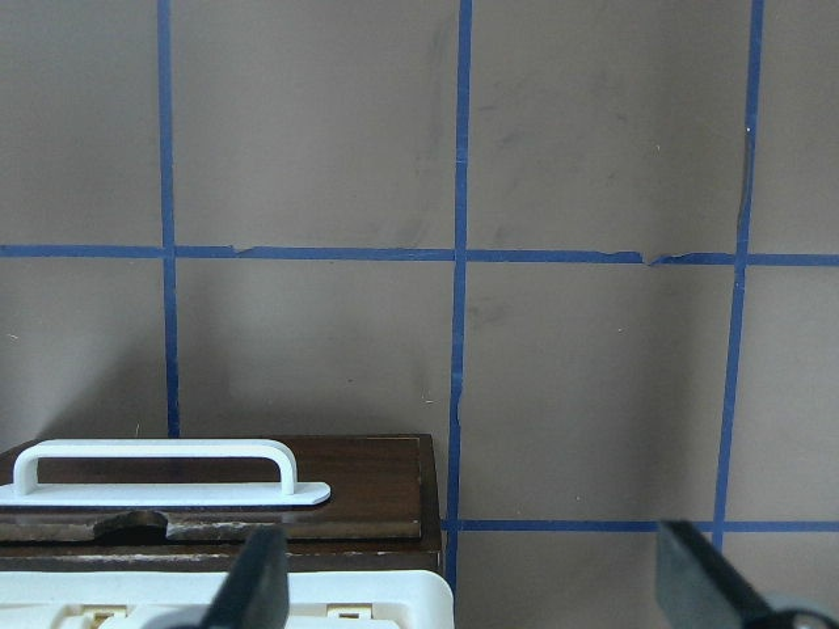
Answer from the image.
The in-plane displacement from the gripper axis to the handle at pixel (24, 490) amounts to 9.9 in to the left and 2.6 in down.
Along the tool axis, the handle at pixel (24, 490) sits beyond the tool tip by 7.8 in.
